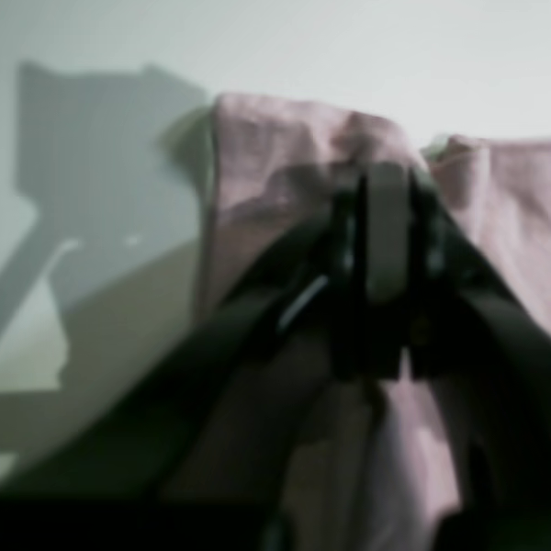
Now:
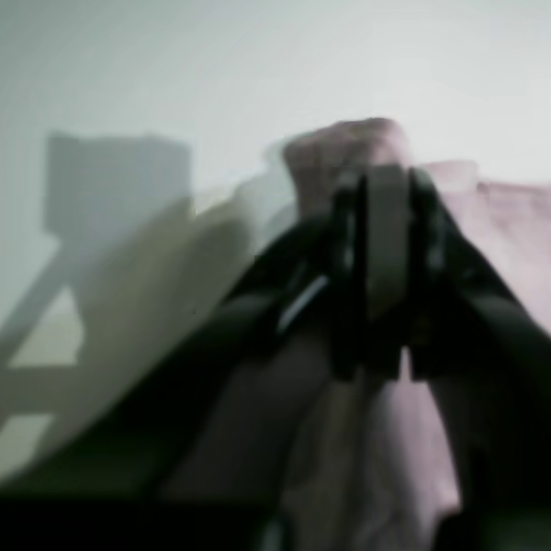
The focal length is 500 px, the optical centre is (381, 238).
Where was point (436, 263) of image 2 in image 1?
on the gripper
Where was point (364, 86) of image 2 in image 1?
out of view
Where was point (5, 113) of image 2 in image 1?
out of view
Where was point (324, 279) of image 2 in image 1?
on the gripper
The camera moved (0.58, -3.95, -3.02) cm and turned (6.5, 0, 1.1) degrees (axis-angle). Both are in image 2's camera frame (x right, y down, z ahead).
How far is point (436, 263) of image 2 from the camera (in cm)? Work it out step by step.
Match in image 1: it moves with the camera, so can't triangulate
Depth by eye ≈ 9.3 cm
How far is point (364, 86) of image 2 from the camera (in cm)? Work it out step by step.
Match in image 1: out of view, so can't triangulate
Depth by eye ≈ 19.2 cm
